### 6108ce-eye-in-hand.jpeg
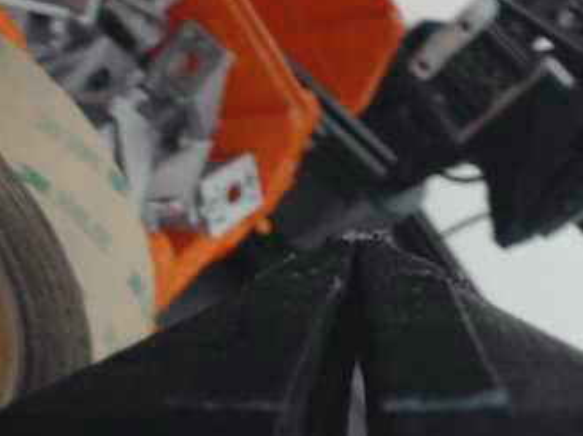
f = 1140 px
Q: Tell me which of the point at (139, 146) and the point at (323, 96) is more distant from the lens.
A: Between the point at (323, 96) and the point at (139, 146), the one that lies farther from the camera is the point at (323, 96).
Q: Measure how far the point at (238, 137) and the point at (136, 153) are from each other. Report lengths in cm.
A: The straight-line distance between the point at (238, 137) and the point at (136, 153) is 5.9 centimetres.
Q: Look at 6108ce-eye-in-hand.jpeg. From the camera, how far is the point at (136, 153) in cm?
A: The point at (136, 153) is at a depth of 33.8 centimetres.
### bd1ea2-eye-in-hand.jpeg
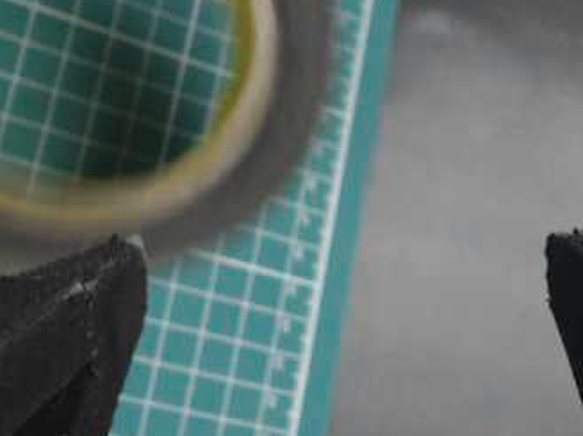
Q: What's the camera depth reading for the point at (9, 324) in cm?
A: The image puts the point at (9, 324) at a depth of 11.1 centimetres.
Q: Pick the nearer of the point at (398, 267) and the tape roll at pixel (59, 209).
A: Comparing the point at (398, 267) and the tape roll at pixel (59, 209), the smaller distance from the camera belongs to the tape roll at pixel (59, 209).
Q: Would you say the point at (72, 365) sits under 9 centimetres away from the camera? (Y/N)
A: N
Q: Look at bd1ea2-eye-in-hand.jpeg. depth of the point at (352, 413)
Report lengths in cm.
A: The z-distance from the camera to the point at (352, 413) is 30.7 centimetres.
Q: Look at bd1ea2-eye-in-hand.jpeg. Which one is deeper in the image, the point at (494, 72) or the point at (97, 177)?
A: Measured from the camera, the farther of the point at (97, 177) and the point at (494, 72) is the point at (494, 72).
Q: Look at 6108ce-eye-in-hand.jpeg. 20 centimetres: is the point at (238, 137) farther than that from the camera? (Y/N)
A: Y
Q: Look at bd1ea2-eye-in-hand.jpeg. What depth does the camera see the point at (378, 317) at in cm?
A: The range from the camera to the point at (378, 317) is 31.5 centimetres.
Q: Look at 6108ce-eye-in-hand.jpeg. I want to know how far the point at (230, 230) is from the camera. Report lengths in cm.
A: Relative to the camera, the point at (230, 230) sits at a depth of 39.4 centimetres.
